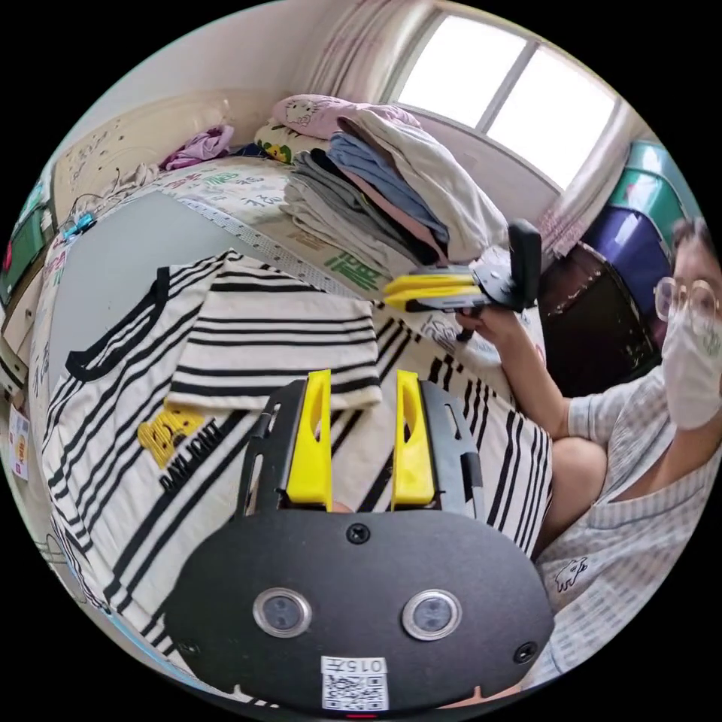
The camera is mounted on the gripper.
What depth would a depth sensor at the camera report for the point at <271, 227> in cm? Answer in a sentence. Answer: The depth is 40.0 cm.
From the camera's point of view, which is nearer: the point at <478, 530> or the point at <226, 294>? Answer in a sentence. Answer: The point at <478, 530> is closer.
Say the depth of the point at <482, 373>. Answer in cm. Tell me briefly. Answer: Approximately 33.5 cm.
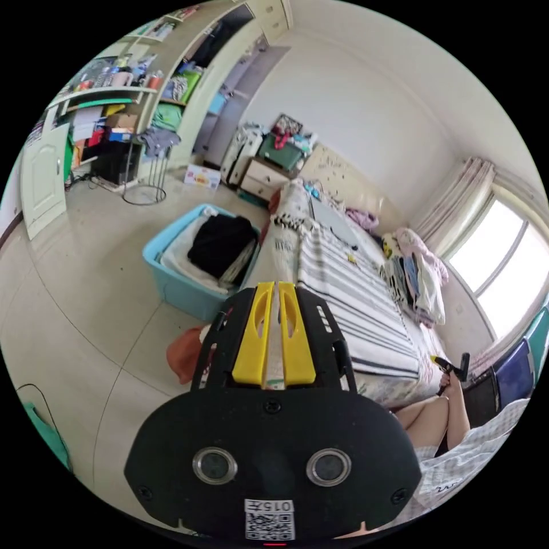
What depth would a depth sensor at the camera report for the point at <345, 240> in cm? Answer in a sentence. Answer: The depth is 98.2 cm.
From the camera's point of view, which is nearer: the point at <333, 302> or the point at <363, 191>? Answer in a sentence. Answer: The point at <333, 302> is closer.
Say the depth of the point at <379, 198>. Answer in cm. Tell me briefly. Answer: Approximately 213.2 cm.
